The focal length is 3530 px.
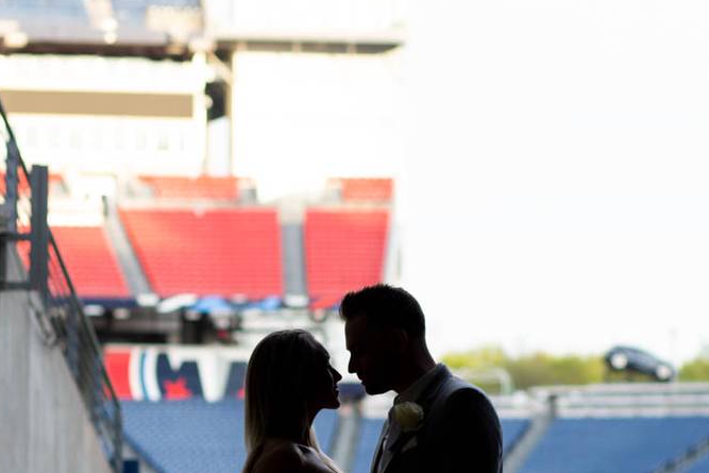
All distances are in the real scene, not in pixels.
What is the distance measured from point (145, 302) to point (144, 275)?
8.59 ft

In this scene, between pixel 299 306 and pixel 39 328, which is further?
pixel 299 306

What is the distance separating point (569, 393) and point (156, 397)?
9310mm

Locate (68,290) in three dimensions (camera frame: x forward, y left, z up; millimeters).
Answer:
(20542, 1664, -316)

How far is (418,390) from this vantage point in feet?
23.9

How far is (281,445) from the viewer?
719 centimetres

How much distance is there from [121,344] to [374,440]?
16.3 m

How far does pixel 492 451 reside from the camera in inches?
283

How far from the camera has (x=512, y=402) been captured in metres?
69.1

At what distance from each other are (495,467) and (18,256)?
10.3 metres

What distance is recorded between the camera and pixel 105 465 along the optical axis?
21352 mm

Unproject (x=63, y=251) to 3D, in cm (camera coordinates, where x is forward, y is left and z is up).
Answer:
(7891, 651, -33)

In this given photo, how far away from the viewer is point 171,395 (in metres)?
74.6

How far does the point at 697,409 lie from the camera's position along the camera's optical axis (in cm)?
7184

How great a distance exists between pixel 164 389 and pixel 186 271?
5937 millimetres

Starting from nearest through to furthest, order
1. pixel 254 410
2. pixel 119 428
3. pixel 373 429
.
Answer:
pixel 254 410 → pixel 119 428 → pixel 373 429

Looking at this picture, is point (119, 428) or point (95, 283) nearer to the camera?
point (119, 428)

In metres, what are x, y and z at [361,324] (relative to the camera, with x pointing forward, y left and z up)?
(7.25, -0.02, -0.18)

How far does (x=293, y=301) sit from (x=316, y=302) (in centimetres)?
58

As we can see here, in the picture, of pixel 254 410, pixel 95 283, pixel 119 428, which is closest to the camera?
pixel 254 410

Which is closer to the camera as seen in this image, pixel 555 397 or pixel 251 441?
pixel 251 441

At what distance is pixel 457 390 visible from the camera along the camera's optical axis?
7169 mm

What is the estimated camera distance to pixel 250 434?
24.0ft
